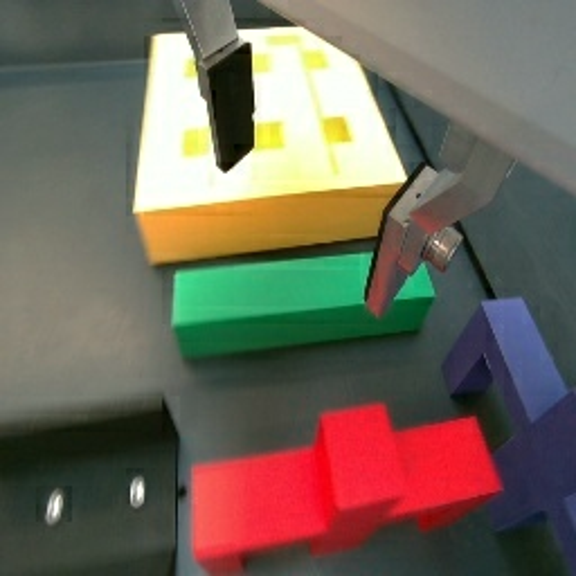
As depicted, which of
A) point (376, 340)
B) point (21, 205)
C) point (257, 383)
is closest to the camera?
point (257, 383)

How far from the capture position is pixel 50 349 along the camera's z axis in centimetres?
27.8

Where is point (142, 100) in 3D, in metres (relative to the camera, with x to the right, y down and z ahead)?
(-0.176, -0.179, 0.443)

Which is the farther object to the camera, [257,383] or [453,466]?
[257,383]

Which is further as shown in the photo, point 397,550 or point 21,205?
point 21,205

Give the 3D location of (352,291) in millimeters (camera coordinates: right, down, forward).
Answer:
(54, 2, 269)

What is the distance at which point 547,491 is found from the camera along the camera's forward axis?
18.5 cm

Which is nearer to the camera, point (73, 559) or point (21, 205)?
point (73, 559)

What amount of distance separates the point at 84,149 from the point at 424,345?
0.39 m

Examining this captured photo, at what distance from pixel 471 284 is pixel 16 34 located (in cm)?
58.4

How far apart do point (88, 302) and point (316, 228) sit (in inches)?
8.06

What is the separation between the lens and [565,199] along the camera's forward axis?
0.932 feet

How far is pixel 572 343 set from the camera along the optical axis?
10.24 inches

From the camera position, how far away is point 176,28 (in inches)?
18.36

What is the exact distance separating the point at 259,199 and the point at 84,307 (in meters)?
0.17

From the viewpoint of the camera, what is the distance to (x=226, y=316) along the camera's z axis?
0.26m

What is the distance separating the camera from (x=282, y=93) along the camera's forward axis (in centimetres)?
36.2

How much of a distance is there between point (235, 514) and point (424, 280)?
19.4 cm

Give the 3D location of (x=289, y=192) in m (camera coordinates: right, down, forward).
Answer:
(0.006, -0.060, 0.293)

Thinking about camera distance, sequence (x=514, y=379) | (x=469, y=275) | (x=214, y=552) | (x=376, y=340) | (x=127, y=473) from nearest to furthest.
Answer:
1. (x=214, y=552)
2. (x=514, y=379)
3. (x=127, y=473)
4. (x=376, y=340)
5. (x=469, y=275)

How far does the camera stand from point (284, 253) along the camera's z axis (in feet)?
1.09

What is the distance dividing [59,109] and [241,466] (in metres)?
0.43

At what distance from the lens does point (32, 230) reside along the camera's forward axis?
1.099 feet
